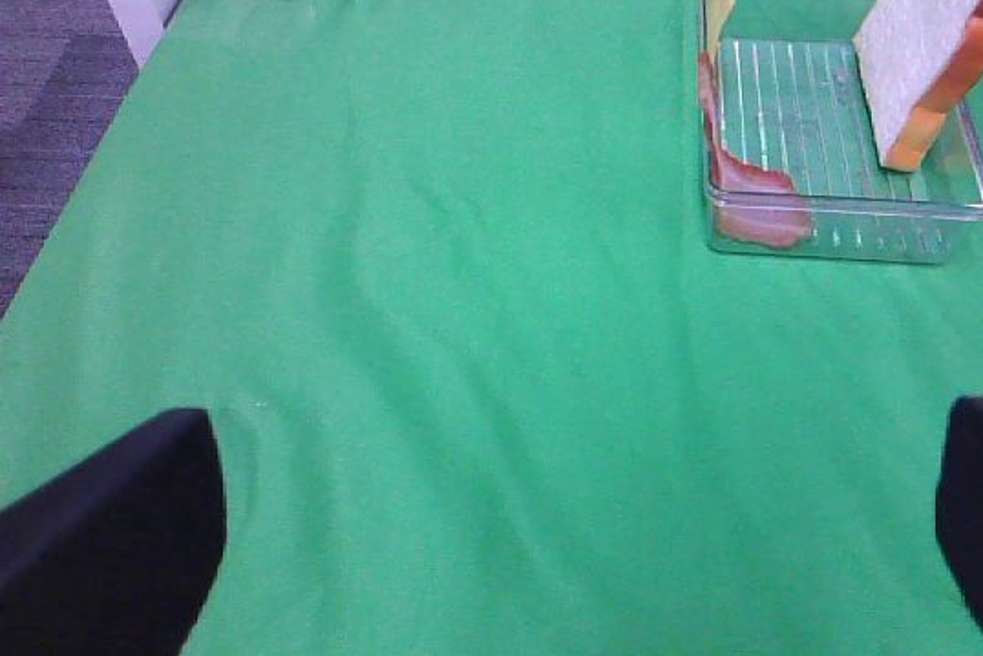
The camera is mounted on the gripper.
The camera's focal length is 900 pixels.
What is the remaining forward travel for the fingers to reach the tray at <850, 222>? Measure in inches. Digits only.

12.6

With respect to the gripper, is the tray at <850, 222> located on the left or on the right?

right

